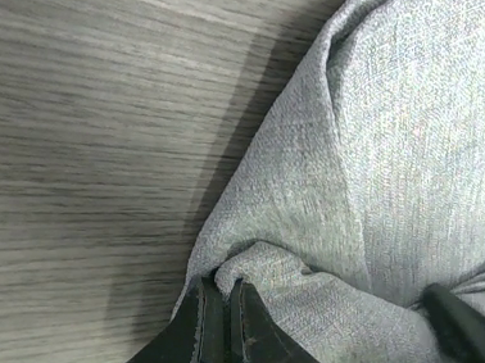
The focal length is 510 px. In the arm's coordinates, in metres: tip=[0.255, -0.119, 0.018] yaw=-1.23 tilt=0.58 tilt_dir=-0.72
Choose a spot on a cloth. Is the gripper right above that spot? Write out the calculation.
Cloth: at (442, 144)
Spot straight below the gripper: (211, 273)
Error right in the picture ≈ 0.090 m
Error up in the picture ≈ 0.023 m
Picture right, in the arm's axes = (cos(yaw), sin(yaw)) = (cos(-1.23), sin(-1.23)) = (0.334, -0.942)
Picture up, in the arm's axes = (-sin(yaw), cos(yaw)) = (0.942, 0.334)
Move = error right × picture right + error up × picture up = 0.090 × (0.334, -0.942) + 0.023 × (0.942, 0.334) = (0.052, -0.077) m
Goal = tip + move = (0.255, -0.119) + (0.052, -0.077) = (0.307, -0.196) m
Length of the move = √(0.052² + (-0.077)²) = 0.093 m
Lined up (within 0.02 m)? 0.093 ≥ 0.02, so no
